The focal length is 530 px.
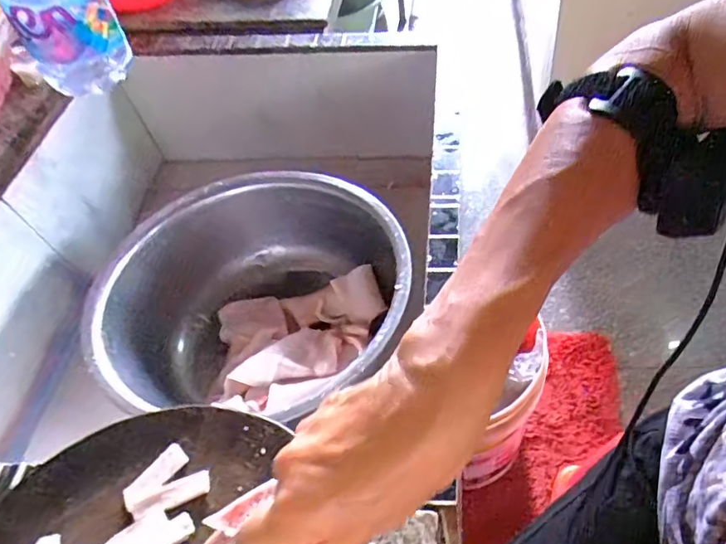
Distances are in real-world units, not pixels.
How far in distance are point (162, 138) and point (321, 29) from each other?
0.31 metres

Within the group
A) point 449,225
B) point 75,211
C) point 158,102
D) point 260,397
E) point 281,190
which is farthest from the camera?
point 158,102

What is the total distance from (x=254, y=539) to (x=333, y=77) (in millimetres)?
656

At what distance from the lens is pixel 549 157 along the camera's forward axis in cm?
25.2

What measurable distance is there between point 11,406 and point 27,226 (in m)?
0.20

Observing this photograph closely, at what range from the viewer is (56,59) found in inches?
17.99

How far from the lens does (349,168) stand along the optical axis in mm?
914

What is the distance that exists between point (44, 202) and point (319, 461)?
61.1 centimetres

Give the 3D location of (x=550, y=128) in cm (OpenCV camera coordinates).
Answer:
(9.6, -7.3, 26.0)

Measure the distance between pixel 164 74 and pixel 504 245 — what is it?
0.71m

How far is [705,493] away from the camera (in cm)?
35.2

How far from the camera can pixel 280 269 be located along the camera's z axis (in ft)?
2.46

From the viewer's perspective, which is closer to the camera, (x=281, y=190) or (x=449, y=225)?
(x=449, y=225)

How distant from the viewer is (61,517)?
14.53 inches

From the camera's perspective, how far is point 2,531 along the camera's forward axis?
1.235 ft

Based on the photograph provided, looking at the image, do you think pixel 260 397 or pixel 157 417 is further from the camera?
pixel 260 397

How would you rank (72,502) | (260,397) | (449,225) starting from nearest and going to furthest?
(72,502)
(449,225)
(260,397)

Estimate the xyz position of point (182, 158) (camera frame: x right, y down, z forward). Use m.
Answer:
(-0.279, -0.179, 0.913)

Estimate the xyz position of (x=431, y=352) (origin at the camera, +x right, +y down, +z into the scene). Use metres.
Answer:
(0.030, 0.035, 0.227)

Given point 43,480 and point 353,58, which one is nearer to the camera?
point 43,480

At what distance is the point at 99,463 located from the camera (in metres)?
0.39

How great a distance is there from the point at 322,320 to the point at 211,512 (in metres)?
0.34

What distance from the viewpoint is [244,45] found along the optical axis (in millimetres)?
760
